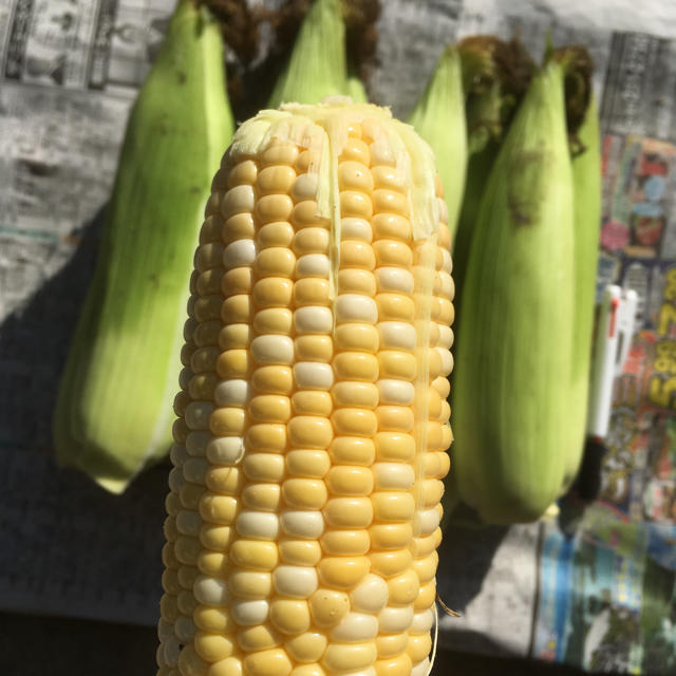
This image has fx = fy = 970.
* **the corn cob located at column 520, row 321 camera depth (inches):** 18
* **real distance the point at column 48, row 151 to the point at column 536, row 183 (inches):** 11
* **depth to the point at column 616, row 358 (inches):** 21
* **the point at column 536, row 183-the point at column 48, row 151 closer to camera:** point at column 536, row 183
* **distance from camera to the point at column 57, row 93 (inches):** 21
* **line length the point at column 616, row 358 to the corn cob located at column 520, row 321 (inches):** 4
